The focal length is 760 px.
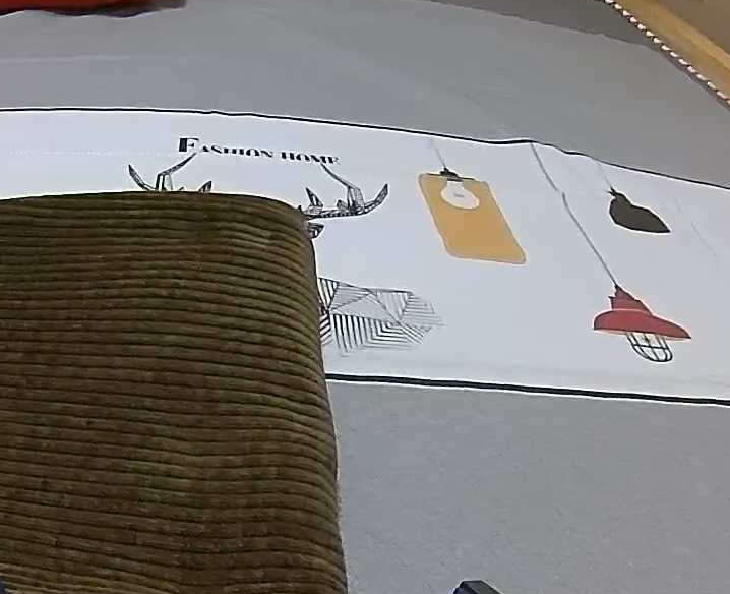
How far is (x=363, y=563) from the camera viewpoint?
31.7 centimetres

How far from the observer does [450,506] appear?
1.164 feet

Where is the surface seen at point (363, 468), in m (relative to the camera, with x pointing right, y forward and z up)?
(0.000, 0.362, -0.082)

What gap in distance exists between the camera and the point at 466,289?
50.7 cm

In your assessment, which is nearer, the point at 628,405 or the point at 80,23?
the point at 628,405

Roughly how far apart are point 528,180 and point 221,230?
1.206ft

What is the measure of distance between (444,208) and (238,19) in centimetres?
45.5

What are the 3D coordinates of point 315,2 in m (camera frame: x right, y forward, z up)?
(-0.055, 1.008, 0.413)

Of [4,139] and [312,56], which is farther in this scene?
[312,56]

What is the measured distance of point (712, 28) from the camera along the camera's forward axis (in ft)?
4.61

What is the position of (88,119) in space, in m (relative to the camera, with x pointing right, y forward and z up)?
(-0.229, 0.610, 0.158)

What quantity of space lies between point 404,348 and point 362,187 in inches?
7.47

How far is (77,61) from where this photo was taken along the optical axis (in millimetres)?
713

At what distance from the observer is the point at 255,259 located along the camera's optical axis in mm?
377

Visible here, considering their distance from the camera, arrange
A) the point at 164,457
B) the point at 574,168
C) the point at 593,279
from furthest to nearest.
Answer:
the point at 574,168, the point at 593,279, the point at 164,457

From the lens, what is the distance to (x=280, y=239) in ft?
1.30

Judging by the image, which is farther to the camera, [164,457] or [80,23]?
[80,23]

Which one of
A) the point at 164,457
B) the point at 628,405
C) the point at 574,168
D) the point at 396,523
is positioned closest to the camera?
the point at 164,457

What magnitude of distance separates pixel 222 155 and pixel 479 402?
30.0 centimetres

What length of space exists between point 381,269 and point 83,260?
0.699 ft

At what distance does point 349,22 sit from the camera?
0.95m

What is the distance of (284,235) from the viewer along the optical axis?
1.318ft

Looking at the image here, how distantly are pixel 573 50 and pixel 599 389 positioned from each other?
79.2cm
